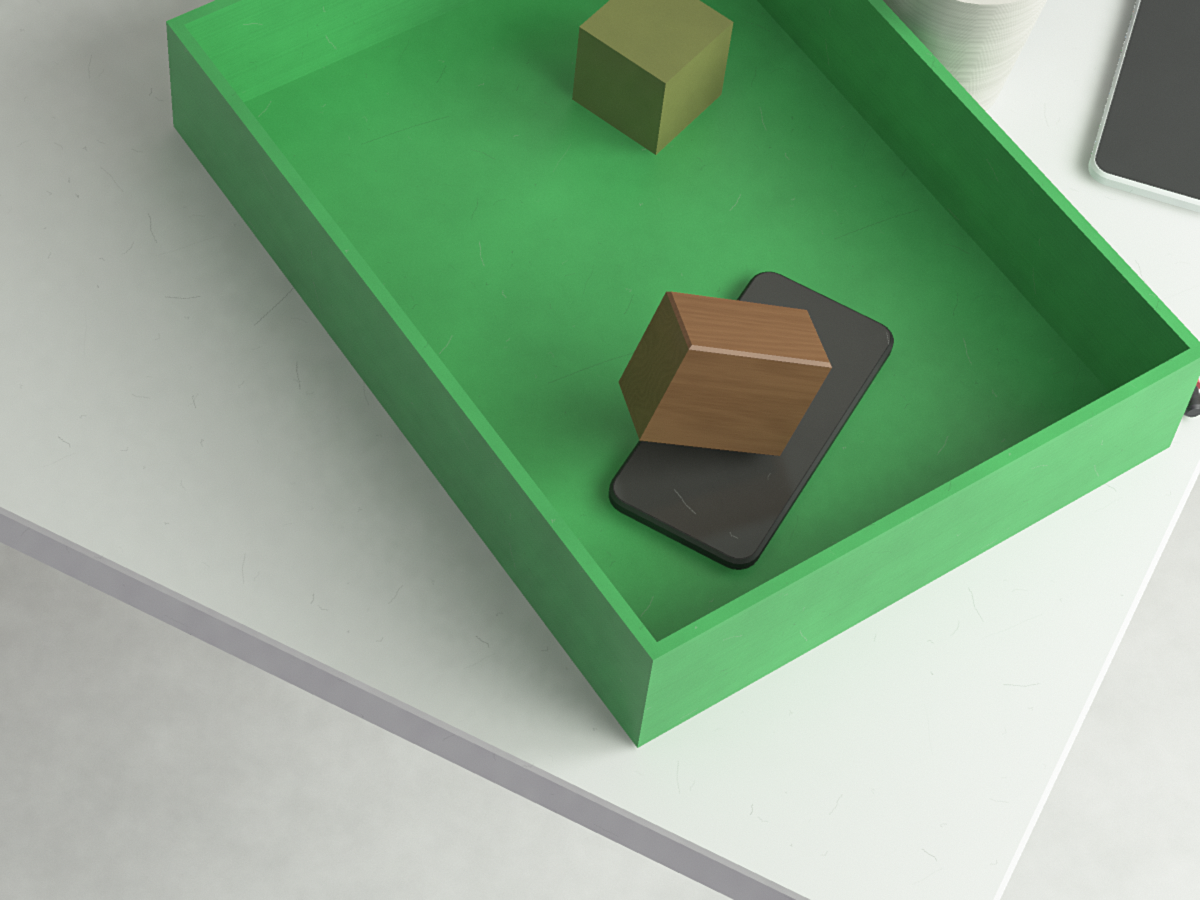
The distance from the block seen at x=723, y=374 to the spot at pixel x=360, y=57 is 0.3 m.
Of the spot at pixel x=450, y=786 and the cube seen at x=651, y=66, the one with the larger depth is the spot at pixel x=450, y=786.
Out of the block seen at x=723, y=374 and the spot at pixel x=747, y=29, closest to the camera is the block seen at x=723, y=374.
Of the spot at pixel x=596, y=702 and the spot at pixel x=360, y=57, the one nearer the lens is the spot at pixel x=596, y=702.
